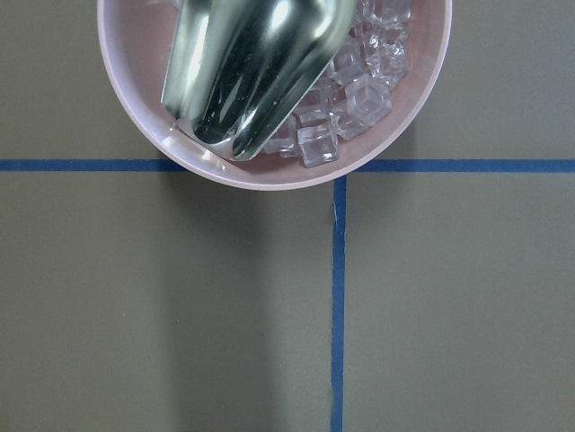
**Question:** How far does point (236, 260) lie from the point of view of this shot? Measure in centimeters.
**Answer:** 34.1 cm

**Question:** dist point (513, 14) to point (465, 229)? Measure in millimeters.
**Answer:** 168 mm

